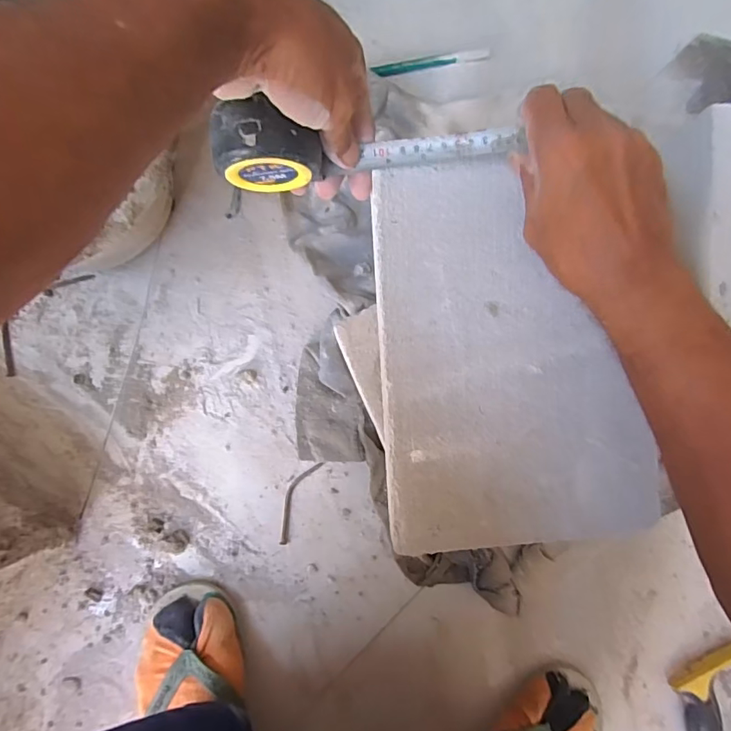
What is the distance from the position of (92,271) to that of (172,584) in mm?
331

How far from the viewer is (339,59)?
11.50 inches

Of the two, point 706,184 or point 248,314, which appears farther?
point 248,314

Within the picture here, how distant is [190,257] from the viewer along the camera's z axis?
522mm

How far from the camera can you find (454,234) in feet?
1.20

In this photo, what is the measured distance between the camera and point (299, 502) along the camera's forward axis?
0.50 m

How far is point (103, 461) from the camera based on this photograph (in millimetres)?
502

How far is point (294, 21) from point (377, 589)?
469 mm

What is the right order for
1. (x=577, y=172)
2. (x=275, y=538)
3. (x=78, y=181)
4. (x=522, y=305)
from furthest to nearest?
(x=275, y=538), (x=522, y=305), (x=577, y=172), (x=78, y=181)

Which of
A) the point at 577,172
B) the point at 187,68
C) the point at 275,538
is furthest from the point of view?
the point at 275,538

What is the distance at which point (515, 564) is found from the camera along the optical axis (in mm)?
482

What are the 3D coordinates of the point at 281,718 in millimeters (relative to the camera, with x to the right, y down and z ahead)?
(-86, 365, 477)

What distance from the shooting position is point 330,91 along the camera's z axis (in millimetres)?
293

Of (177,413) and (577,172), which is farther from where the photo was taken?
(177,413)

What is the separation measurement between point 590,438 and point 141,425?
1.395 feet

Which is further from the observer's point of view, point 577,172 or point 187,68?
point 577,172

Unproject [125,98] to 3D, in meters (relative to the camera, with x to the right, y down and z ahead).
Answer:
(-0.092, -0.102, 0.201)

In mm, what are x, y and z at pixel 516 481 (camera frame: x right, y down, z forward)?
(111, 86, 349)

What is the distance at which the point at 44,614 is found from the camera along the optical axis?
0.49 metres

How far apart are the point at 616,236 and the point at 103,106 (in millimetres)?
258

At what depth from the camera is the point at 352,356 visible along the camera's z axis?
1.428 ft

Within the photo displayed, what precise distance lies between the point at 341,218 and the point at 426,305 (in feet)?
0.64

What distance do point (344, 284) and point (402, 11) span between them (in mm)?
306
